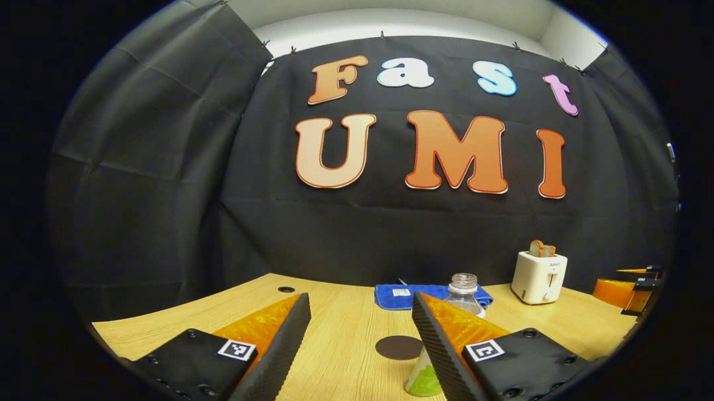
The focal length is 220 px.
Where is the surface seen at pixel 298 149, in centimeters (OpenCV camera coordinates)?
(-22.5, -22.1, 77.1)

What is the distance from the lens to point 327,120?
2.537 feet

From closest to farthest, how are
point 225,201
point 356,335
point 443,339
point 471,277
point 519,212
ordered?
point 443,339 → point 471,277 → point 356,335 → point 519,212 → point 225,201

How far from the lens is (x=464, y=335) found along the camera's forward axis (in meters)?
0.07

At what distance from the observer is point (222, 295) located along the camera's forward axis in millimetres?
436

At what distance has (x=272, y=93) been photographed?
2.771ft

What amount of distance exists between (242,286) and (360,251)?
40.6cm

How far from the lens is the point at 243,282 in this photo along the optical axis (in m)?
0.71

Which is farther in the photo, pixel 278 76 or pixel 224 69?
pixel 278 76

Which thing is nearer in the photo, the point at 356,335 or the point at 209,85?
the point at 356,335

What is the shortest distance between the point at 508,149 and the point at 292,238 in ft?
2.81

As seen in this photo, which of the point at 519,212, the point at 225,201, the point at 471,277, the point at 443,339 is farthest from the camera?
the point at 225,201

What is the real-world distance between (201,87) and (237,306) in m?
0.91

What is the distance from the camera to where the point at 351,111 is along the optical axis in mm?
765

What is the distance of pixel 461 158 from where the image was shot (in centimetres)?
62.9

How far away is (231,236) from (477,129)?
1030mm

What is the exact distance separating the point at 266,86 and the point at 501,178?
1.15m

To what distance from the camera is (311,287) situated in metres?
0.63

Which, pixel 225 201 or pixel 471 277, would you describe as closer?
pixel 471 277

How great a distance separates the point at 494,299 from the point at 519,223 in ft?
0.99

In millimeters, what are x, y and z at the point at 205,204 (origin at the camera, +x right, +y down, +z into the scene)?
(-552, 15, 634)

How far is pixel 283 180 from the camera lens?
75.1 cm

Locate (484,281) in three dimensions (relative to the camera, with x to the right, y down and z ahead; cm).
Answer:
(45.8, 33.0, 60.9)
